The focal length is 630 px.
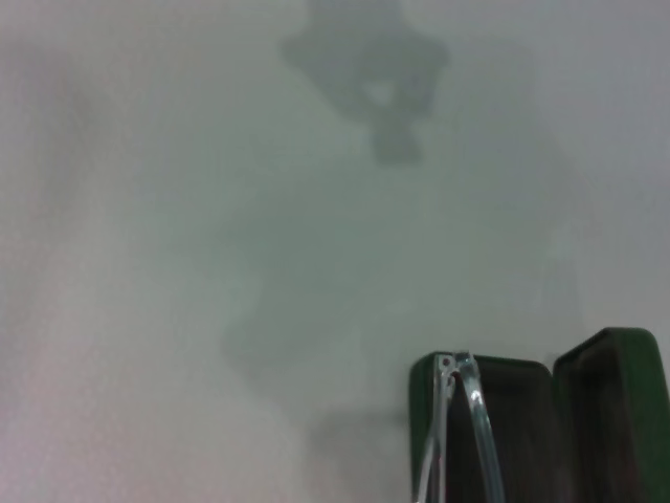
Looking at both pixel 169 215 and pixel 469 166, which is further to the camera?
pixel 469 166

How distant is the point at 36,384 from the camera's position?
0.789 ft

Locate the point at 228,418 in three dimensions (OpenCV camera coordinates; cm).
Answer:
(-4.6, 6.6, 25.6)

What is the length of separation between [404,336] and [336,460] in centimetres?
6.4

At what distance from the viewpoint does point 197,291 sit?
27.3cm

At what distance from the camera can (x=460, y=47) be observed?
1.317 ft

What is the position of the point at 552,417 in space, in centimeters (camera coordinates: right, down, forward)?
(9.2, 7.2, 28.1)

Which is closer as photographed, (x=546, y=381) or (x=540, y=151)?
(x=546, y=381)

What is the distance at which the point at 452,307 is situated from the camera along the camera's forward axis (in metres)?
0.307

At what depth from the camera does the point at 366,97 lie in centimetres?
35.6

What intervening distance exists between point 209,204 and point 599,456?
0.196 m

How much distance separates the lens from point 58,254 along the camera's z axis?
0.261m

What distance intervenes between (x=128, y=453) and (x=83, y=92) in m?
0.164

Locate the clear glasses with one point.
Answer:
[483, 430]

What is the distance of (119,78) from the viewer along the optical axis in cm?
30.6

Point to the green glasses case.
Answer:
(618, 398)

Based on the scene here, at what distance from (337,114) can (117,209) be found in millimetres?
127

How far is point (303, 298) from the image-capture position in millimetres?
286

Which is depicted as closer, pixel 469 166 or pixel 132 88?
pixel 132 88
